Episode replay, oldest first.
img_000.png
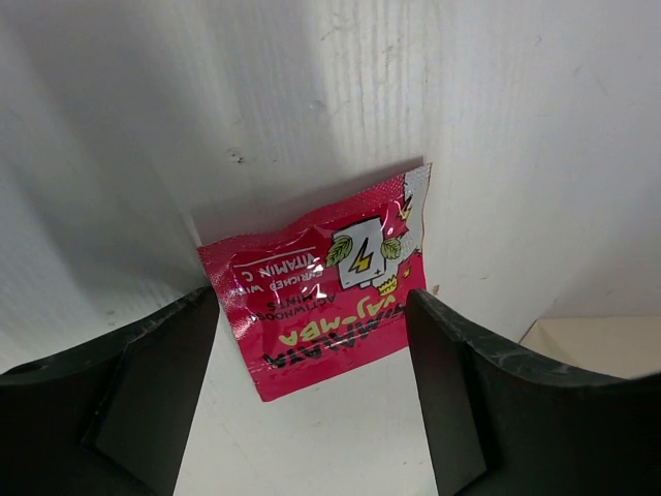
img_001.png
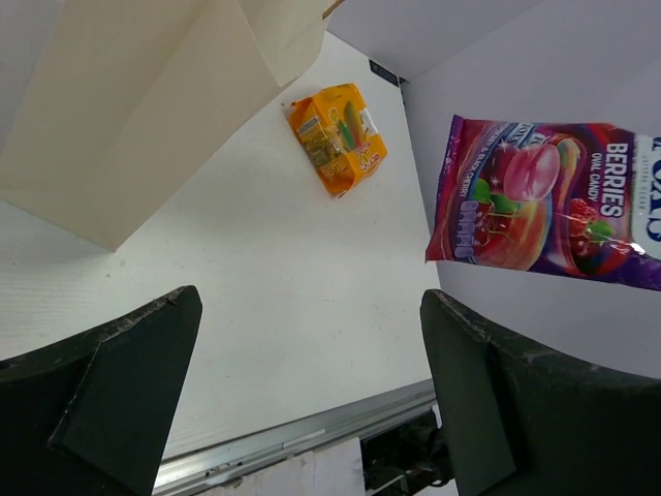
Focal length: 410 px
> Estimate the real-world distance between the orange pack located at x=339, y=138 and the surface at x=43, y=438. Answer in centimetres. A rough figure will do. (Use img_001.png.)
63 centimetres
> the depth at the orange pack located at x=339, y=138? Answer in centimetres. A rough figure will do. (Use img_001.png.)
65 centimetres
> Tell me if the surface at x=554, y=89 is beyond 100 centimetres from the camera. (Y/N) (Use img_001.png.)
N
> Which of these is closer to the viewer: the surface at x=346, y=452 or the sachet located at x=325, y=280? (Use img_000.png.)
the sachet located at x=325, y=280
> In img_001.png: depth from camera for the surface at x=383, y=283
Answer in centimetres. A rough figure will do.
73 centimetres
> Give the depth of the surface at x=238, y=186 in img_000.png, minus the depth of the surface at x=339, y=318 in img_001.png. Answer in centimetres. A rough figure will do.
-50 centimetres
